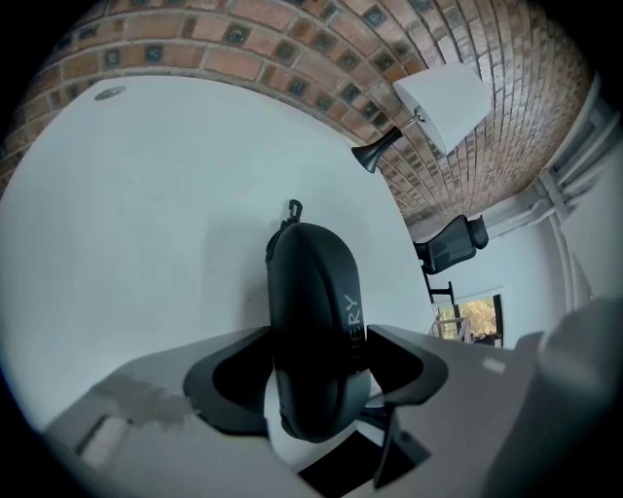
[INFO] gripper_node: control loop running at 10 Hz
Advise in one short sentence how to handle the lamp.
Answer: Hold it by its dark base and avoid squeezing the shade.
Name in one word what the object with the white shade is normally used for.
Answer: Lighting
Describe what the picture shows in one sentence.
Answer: A fisheye view shows a black gripper around a dark case on a white table, with a lamp, a brick wall and an office chair beyond.
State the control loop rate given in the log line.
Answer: 10 Hz
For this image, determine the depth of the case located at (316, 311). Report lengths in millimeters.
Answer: 90
